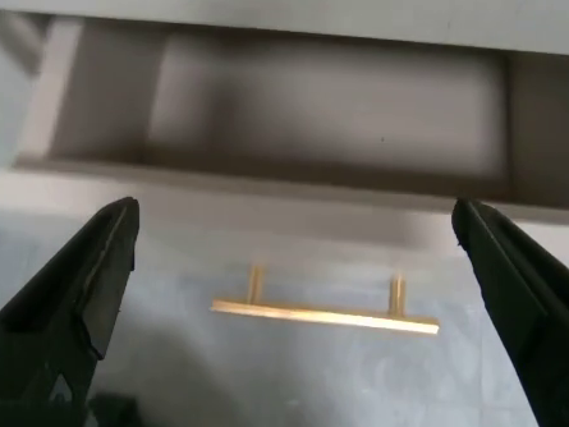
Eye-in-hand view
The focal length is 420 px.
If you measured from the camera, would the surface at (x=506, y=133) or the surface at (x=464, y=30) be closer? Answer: The surface at (x=464, y=30)
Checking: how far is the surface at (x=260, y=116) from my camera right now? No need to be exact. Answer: Approximately 373 mm
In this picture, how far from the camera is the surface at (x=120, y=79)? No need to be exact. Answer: Approximately 302 mm
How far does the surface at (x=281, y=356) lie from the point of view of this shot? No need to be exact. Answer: Approximately 673 mm
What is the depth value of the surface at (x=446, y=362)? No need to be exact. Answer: Approximately 661 mm
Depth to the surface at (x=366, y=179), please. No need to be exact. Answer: Approximately 371 mm
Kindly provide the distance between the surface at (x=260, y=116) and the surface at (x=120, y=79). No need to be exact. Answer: Approximately 122 mm
